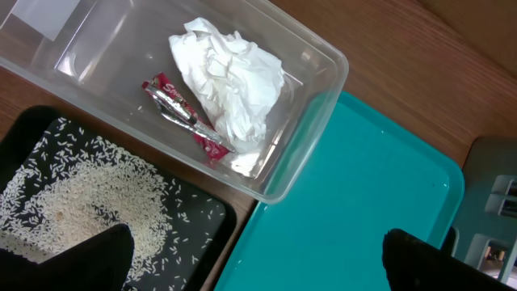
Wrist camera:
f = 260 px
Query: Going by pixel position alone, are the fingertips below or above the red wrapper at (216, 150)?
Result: below
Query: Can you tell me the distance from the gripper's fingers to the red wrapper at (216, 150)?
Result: 0.254 m
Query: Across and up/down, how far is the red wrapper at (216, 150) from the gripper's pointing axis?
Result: 0.057 m to the left, 0.083 m down
